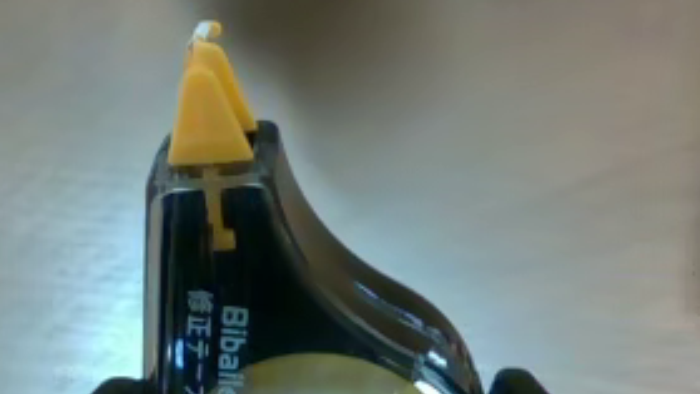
Point column 289, row 279 vs point column 530, row 224: is the first one nearer the camera? True or false?
True
What distance is point column 628, row 46 from the camera at, in centimeters?
I'd estimate 20.3 cm.
From the camera, how far is point column 86, row 136, in centimeters?
I'd estimate 19.9 cm.
Say the depth of point column 297, row 96. In centimeters, please.
The depth is 20.0 cm.
What's the camera depth reading for point column 319, row 69, in centimeters?
19.9 cm.
What's the depth to point column 109, row 279, in centimeters?
The camera is 20.8 cm from point column 109, row 279.
What's the length of the vector from point column 86, row 136 to point column 319, row 69, in centimeters?
I'd say 6.1 cm.
Work out how far point column 530, row 224 is from point column 289, row 279. In centimeters, please.
I'd say 14.0 cm.
